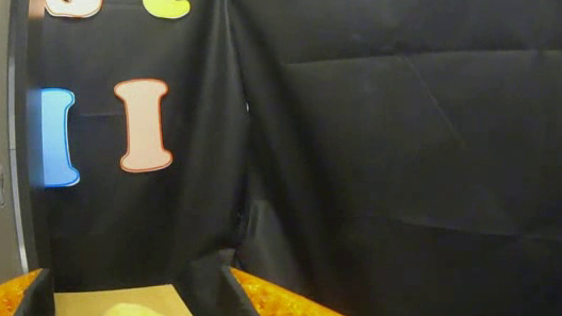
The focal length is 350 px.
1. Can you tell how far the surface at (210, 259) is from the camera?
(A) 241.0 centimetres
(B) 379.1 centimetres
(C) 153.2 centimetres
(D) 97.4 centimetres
D
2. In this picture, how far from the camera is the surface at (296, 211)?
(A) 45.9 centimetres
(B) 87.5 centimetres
B
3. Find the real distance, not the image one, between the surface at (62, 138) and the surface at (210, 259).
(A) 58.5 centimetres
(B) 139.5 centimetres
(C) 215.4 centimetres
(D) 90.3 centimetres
A
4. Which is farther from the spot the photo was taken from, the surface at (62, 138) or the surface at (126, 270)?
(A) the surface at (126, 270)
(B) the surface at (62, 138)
A
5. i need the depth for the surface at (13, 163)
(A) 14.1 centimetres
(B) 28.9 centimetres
B
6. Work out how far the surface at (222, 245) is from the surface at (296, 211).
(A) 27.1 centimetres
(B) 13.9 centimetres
A
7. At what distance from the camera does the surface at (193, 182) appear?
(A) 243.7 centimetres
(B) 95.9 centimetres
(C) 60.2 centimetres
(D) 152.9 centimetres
B
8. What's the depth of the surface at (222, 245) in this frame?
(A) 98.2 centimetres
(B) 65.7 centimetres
A
